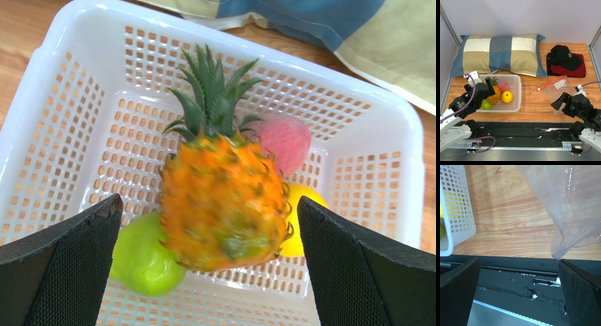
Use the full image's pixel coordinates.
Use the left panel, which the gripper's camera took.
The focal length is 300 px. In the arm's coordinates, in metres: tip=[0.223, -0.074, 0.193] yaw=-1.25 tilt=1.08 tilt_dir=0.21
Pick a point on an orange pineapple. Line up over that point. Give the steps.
Orange pineapple: pixel (224, 197)
Where the gripper would land: (193, 209)
Gap right in the picture ≈ 0.018 m
Gap up in the picture ≈ 0.008 m
Picture right, in the arm's axes = (cos(yaw), sin(yaw)) = (cos(-1.25), sin(-1.25)) = (0.315, -0.949)
Picture up, in the arm's axes = (-sin(yaw), cos(yaw)) = (0.949, 0.315)
Move = gap right * picture right + gap up * picture up = 0.018 * (0.315, -0.949) + 0.008 * (0.949, 0.315) = (0.013, -0.015) m
Goal = tip + move = (0.223, -0.074) + (0.013, -0.015) = (0.236, -0.089) m
Length of the move = sqrt(0.013^2 + (-0.015)^2) = 0.01985 m
Lined up already (within 0.02 m)? 0.01985 < 0.02, so yes
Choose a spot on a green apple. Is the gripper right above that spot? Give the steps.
Green apple: pixel (142, 261)
Where the gripper would land: (193, 209)
Gap right in the picture ≈ -0.036 m
Gap up in the picture ≈ -0.042 m
Picture right, in the arm's axes = (cos(yaw), sin(yaw)) = (cos(-1.25), sin(-1.25)) = (0.315, -0.949)
Picture up, in the arm's axes = (-sin(yaw), cos(yaw)) = (0.949, 0.315)
Move = gap right * picture right + gap up * picture up = -0.036 * (0.315, -0.949) + (-0.042) * (0.949, 0.315) = (-0.051, 0.021) m
Goal = tip + move = (0.223, -0.074) + (-0.051, 0.021) = (0.172, -0.053) m
Length of the move = sqrt((-0.051)^2 + 0.021^2) = 0.055 m
Lined up (within 0.02 m)? 0.055 >= 0.02, so no
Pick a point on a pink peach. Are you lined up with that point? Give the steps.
Pink peach: pixel (285, 139)
Where the gripper would land: (193, 209)
Gap right in the picture ≈ 0.100 m
Gap up in the picture ≈ 0.074 m
Picture right, in the arm's axes = (cos(yaw), sin(yaw)) = (cos(-1.25), sin(-1.25)) = (0.315, -0.949)
Picture up, in the arm's axes = (-sin(yaw), cos(yaw)) = (0.949, 0.315)
Move = gap right * picture right + gap up * picture up = 0.100 * (0.315, -0.949) + 0.074 * (0.949, 0.315) = (0.102, -0.072) m
Goal = tip + move = (0.223, -0.074) + (0.102, -0.072) = (0.325, -0.146) m
Length of the move = sqrt(0.102^2 + (-0.072)^2) = 0.125 m
Lined up (within 0.02 m)? 0.125 >= 0.02, so no
